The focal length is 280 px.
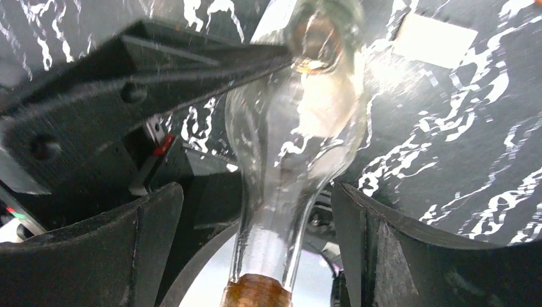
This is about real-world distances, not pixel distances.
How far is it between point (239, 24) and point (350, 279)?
0.843 feet

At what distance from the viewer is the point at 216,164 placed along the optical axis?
40.2cm

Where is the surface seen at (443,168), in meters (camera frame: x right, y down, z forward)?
(0.204, 0.014, 0.325)

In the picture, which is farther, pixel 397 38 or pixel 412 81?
pixel 412 81

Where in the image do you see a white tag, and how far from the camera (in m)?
(434, 39), 0.245 m

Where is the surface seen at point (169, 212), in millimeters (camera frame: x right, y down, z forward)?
(-48, 27, 130)

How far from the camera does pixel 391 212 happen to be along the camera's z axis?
0.100 m

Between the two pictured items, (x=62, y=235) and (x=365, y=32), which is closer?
(x=62, y=235)

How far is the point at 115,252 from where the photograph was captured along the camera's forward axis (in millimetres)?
83

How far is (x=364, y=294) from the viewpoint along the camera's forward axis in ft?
0.332

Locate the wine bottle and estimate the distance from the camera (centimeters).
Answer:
[287, 160], 12.9 centimeters

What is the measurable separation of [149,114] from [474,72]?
0.290 m

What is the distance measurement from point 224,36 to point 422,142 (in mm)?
247

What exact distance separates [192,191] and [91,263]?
0.400 feet

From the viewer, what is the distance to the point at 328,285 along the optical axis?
1.687ft

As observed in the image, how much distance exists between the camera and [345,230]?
0.124 meters

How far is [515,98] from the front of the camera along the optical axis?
0.264 m

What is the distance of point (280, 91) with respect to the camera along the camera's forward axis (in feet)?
0.417

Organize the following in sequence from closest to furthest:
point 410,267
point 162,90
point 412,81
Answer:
point 410,267, point 162,90, point 412,81
